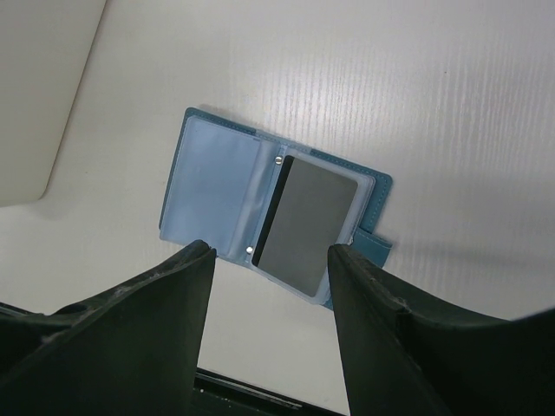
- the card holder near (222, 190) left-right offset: Left 36mm
